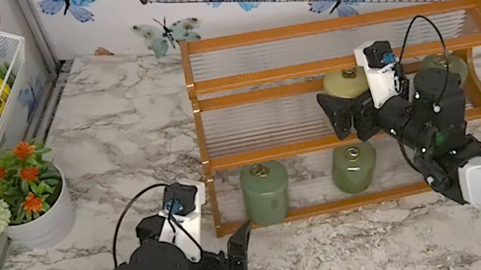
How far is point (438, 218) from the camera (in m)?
0.998
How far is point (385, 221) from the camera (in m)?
0.997
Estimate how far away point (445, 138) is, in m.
0.739
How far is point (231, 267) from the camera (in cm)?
68.3
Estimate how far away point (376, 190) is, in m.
1.034
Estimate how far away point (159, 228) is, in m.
0.689
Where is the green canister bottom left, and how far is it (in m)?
(264, 182), 0.923 m
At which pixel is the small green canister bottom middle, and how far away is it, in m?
(353, 175), 0.978 m
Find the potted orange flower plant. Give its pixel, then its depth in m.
(27, 200), 0.867 m
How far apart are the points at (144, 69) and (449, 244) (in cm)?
72.5
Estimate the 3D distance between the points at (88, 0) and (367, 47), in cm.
64.3
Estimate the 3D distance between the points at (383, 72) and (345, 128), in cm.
10.6
